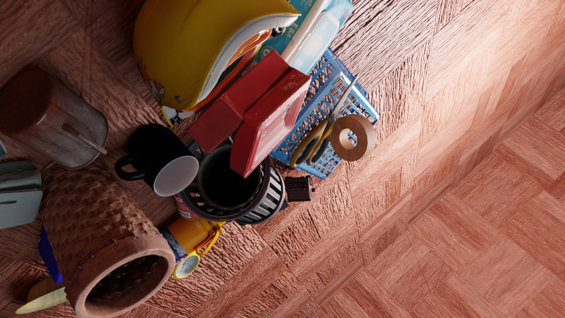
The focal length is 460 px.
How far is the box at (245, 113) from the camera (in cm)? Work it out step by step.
Edge pixels: (290, 66), (205, 152)
True span ≈ 18.5 cm
Apparent span = √((290 - 205)² + (152 - 66)²) = 121 px
Depth = focal length · true span / apparent span = 460 · 18.5 / 121 = 70.3 cm
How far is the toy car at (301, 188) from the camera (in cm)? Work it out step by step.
Edge pixels: (285, 189), (314, 189)
True span ≈ 7.2 cm
Apparent span = 314 - 285 = 29 px
Depth = focal length · true span / apparent span = 460 · 7.2 / 29 = 114.2 cm
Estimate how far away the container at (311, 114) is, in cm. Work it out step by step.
Edge pixels: (337, 56), (277, 160)
True span ≈ 26.4 cm
Apparent span = √((337 - 277)² + (160 - 56)²) = 120 px
Depth = focal length · true span / apparent span = 460 · 26.4 / 120 = 101.2 cm
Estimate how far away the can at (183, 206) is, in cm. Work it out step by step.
Edge pixels: (191, 192), (191, 220)
True span ≈ 5.5 cm
Apparent span = 220 - 192 = 28 px
Depth = focal length · true span / apparent span = 460 · 5.5 / 28 = 90.4 cm
